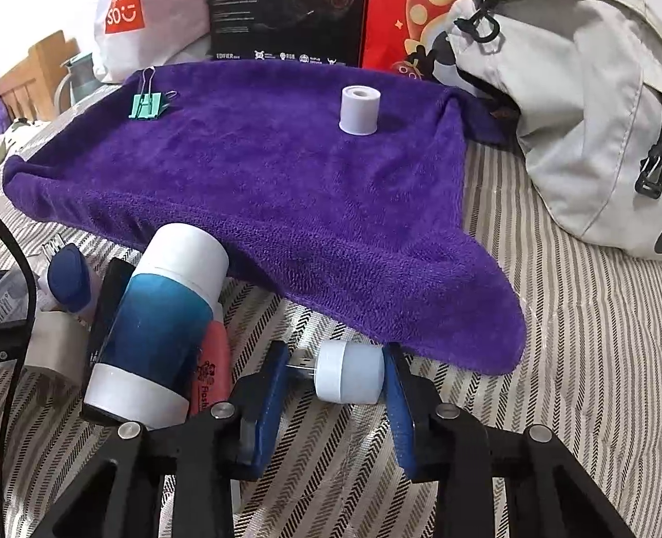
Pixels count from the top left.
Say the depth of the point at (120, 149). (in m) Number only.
0.215
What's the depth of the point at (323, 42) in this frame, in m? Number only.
0.282
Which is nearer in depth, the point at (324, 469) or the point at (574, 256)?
point at (324, 469)
